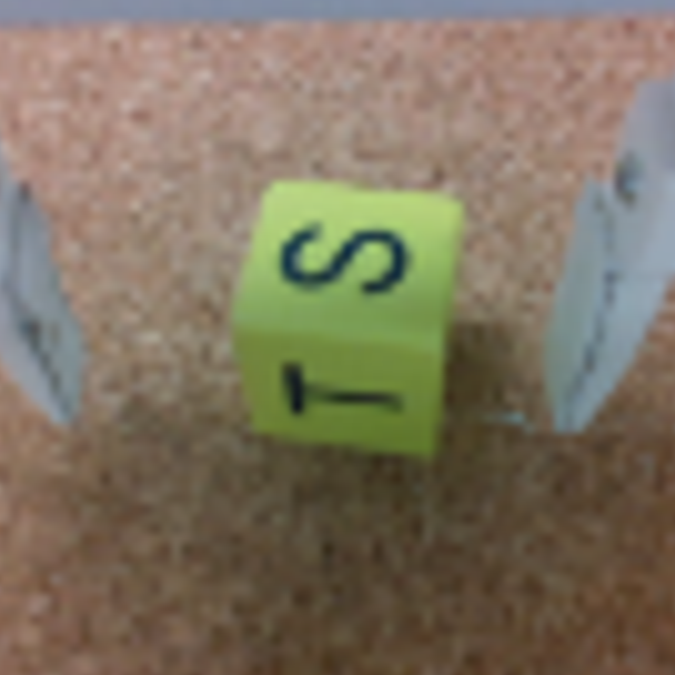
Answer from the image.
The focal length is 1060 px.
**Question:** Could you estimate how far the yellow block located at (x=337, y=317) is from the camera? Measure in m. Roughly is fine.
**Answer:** Around 0.16 meters

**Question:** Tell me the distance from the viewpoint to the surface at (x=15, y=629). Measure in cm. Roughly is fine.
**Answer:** Around 17 centimeters

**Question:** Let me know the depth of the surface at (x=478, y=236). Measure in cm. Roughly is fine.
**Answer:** Around 21 centimeters

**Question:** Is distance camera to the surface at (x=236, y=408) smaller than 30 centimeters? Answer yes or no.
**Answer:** Yes

